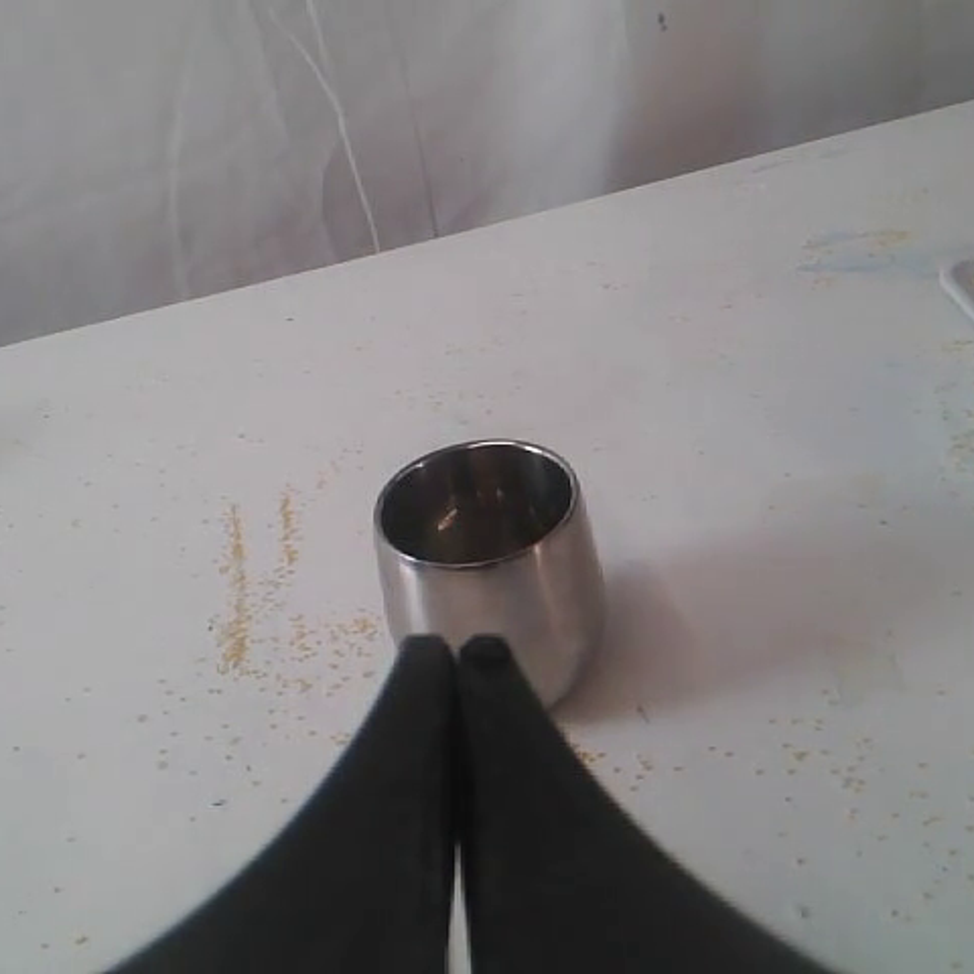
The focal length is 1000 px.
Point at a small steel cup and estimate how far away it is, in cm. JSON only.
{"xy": [473, 583], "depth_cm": 29.9}
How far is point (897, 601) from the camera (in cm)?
34.6
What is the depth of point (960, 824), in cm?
27.5
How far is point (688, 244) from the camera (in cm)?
63.5
